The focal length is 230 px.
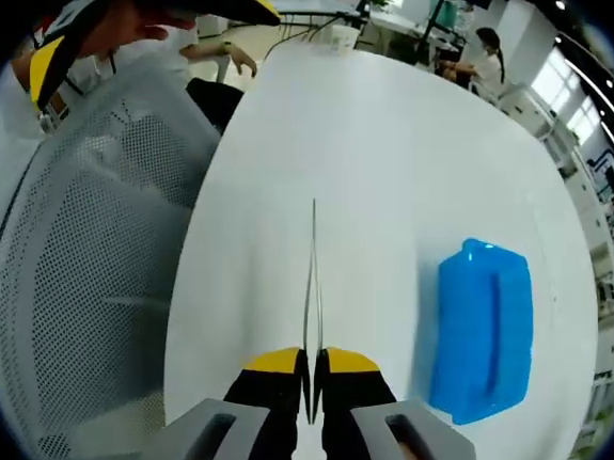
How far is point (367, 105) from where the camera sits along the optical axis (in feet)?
1.088

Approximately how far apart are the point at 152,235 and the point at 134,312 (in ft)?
0.264

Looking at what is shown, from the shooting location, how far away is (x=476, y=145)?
339 mm

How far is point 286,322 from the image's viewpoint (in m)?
0.176

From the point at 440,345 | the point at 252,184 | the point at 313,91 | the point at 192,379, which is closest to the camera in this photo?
the point at 192,379

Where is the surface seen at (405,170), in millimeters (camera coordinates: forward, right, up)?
(269, 128, 79)

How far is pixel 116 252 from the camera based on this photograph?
15.2cm

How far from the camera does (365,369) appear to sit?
77 millimetres

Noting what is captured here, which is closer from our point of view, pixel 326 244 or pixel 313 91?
pixel 326 244

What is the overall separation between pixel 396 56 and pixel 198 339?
9.243 ft

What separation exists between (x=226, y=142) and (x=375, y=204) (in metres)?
0.196

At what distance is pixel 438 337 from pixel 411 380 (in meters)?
0.051

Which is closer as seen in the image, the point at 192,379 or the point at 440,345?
the point at 192,379

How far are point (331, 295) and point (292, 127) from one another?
21.9cm

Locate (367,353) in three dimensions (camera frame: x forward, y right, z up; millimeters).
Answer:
(170, 53, -107)

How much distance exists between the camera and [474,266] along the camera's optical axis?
0.205 metres

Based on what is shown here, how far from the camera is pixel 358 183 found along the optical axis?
0.249 metres

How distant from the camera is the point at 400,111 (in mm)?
339

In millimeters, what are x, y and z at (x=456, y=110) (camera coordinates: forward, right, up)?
(397, 353, 292)

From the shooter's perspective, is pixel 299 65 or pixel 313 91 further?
pixel 299 65

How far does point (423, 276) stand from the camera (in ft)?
0.675

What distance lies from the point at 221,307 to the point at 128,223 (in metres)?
0.122

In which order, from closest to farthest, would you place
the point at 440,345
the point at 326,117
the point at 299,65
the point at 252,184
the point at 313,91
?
the point at 440,345, the point at 252,184, the point at 326,117, the point at 313,91, the point at 299,65
